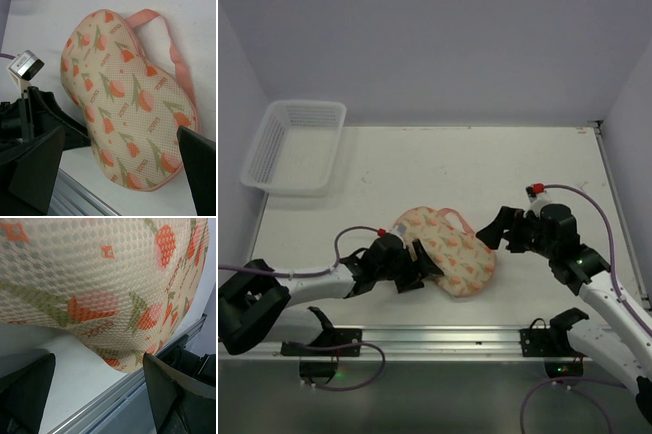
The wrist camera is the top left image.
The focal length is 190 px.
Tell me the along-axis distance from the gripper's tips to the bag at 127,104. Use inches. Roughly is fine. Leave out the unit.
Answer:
3
